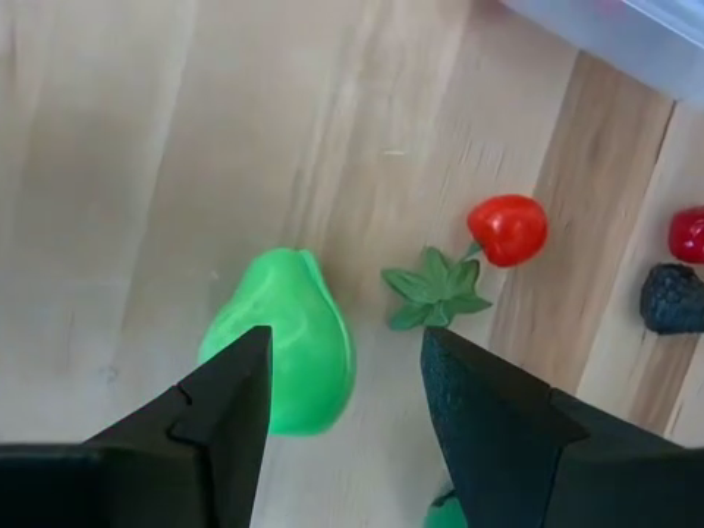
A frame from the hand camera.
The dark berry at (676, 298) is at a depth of 7 inches.
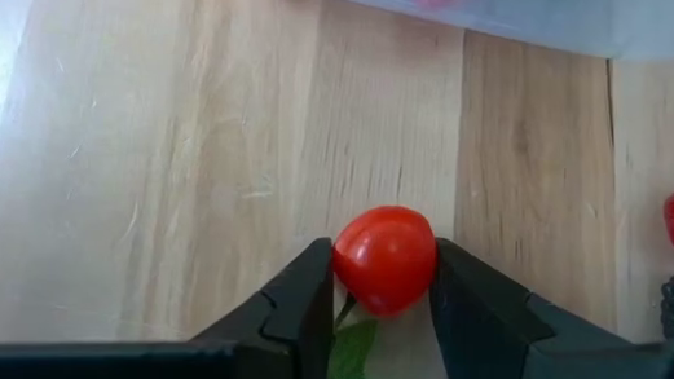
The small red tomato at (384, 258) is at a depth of 4 inches.
